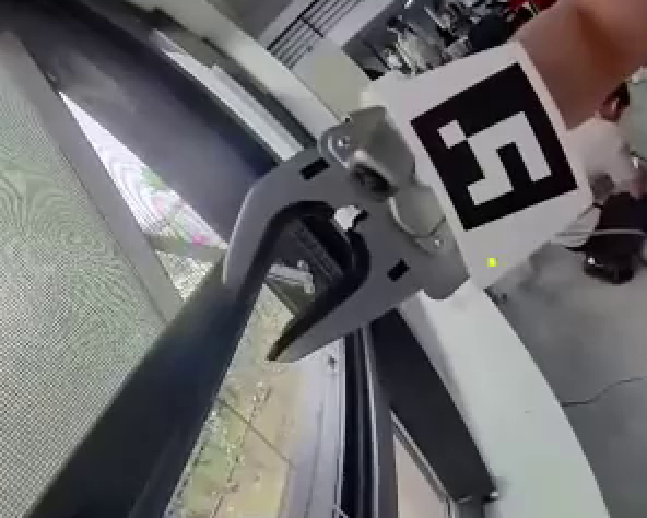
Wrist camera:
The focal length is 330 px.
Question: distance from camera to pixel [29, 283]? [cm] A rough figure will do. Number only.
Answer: 31

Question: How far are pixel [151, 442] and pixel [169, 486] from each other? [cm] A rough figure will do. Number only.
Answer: 2

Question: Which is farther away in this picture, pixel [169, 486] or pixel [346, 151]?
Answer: pixel [346, 151]

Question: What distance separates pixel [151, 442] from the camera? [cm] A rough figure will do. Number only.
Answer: 9

